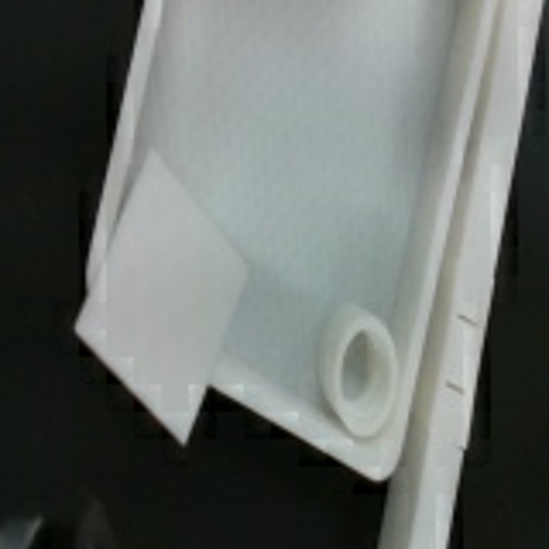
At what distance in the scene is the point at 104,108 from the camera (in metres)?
0.254

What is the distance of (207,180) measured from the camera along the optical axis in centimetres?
26.5

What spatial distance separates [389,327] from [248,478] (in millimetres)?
87

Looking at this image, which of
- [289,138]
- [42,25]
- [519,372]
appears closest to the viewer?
[42,25]

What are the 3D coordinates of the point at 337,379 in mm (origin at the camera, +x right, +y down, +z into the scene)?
(30, 28, 257)

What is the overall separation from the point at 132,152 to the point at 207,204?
0.141 ft

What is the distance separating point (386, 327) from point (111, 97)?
15.2 cm

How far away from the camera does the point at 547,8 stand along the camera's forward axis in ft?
0.985

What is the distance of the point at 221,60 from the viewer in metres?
0.264

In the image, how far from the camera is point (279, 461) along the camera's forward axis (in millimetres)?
281

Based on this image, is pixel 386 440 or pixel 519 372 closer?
pixel 386 440

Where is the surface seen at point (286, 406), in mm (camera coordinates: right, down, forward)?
(6, 35, 253)

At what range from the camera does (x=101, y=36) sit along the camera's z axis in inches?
9.93

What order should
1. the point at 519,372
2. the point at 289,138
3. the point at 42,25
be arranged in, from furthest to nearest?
the point at 519,372
the point at 289,138
the point at 42,25

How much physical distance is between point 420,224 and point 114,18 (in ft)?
0.531

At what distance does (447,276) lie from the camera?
26.9 cm

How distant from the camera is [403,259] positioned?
0.289 metres

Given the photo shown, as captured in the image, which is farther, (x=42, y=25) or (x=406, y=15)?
(x=406, y=15)

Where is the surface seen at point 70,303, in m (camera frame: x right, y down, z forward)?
(-0.094, 0.008, 0.256)

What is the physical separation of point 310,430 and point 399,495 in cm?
6.1

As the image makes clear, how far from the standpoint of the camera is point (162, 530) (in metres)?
0.270

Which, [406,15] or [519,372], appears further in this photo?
[519,372]

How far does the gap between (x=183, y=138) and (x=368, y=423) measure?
0.386 feet
